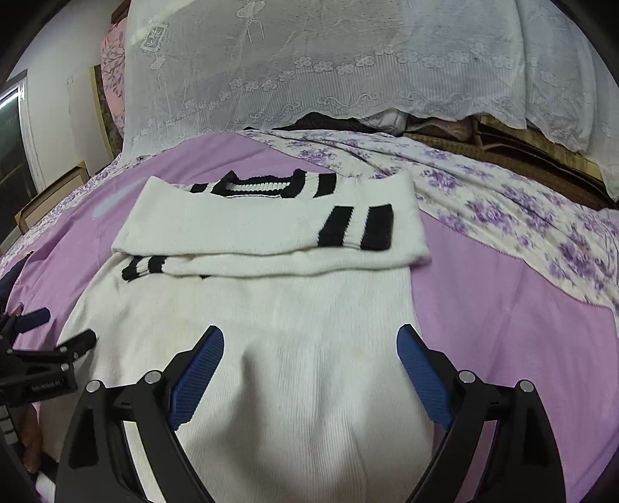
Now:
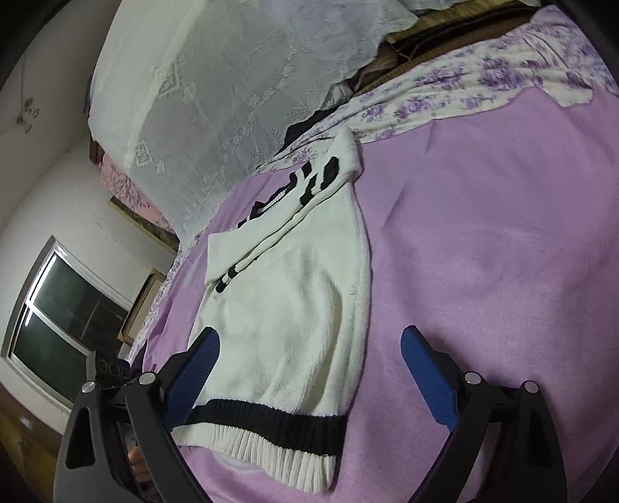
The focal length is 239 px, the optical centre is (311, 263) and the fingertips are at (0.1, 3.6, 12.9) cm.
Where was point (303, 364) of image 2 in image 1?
out of view
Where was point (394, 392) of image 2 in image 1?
out of view
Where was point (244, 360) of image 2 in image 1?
out of view
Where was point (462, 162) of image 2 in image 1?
[545, 354]
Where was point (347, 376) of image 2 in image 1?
out of view
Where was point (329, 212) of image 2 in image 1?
[374, 303]
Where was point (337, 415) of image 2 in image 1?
out of view
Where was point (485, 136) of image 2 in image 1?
[562, 327]
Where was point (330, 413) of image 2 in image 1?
out of view
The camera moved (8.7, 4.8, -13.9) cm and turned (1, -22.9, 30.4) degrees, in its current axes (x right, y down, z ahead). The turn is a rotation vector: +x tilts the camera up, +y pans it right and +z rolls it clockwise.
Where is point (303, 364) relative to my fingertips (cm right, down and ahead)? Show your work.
Match in image 1: out of view, so can't triangulate
Depth ≈ 15.5 cm
Right of the camera ≈ -0.5 cm
Down from the camera ≈ 6.9 cm
From the fingertips = (right, down, depth) - fingertips = (-0.5, 6.9, 15.5) - (0.1, 3.6, 12.9) = (-0.6, 3.3, 2.6) cm
Between the fingers? no
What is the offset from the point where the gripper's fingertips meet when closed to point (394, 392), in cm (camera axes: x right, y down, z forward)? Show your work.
Match in image 1: out of view, so can't triangulate
Depth ≈ 11.0 cm
Right of the camera ≈ 4.5 cm
Down from the camera ≈ 7.0 cm
From the fingertips = (right, down, depth) - fingertips = (4.5, 7.0, 11.0) - (0.1, 3.6, 12.9) = (4.4, 3.4, -1.9) cm
Between the fingers? no
